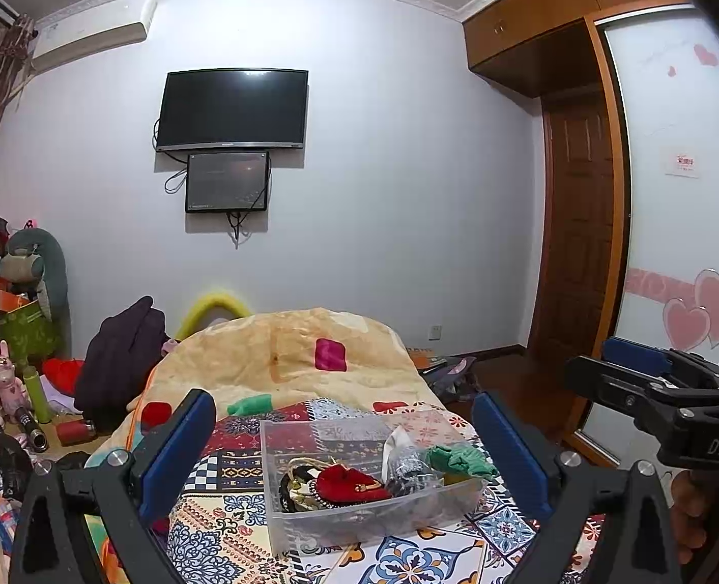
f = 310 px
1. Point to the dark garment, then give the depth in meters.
column 121, row 351, 0.646 m
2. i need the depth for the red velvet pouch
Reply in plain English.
I'd estimate 0.286 m.
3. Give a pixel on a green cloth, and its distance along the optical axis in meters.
column 462, row 461, 0.278 m
